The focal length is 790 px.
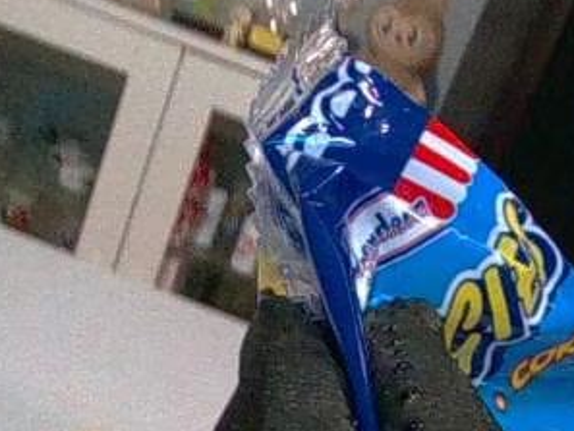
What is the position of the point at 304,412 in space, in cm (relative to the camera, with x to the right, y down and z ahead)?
(0.2, 1.7, 6.8)

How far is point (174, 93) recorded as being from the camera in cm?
108.5

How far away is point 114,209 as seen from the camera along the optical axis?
1117 mm

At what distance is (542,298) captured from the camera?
0.12m

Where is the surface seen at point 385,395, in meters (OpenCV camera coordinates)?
(0.009, 0.017, 0.074)

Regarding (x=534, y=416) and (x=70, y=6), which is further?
(x=70, y=6)

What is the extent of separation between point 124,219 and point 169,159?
0.11 metres

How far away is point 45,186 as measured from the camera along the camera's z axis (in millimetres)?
1160

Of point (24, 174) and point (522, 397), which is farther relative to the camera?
point (24, 174)

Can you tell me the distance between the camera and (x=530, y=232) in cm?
12.4

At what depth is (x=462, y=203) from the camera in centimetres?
11.7

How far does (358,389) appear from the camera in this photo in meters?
0.08

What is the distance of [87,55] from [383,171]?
3.415 feet

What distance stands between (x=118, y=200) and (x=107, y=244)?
67 mm

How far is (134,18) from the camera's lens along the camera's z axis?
1074mm

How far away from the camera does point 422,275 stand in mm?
112

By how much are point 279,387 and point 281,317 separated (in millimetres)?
24

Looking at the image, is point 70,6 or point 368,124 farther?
point 70,6

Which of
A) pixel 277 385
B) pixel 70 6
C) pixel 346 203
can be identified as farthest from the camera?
pixel 70 6

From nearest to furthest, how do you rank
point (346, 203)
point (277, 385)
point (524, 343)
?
point (277, 385) → point (346, 203) → point (524, 343)

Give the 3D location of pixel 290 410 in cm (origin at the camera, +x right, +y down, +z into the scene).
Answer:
(0.0, 1.7, 6.8)

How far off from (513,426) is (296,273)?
0.174ft

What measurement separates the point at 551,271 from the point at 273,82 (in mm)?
54
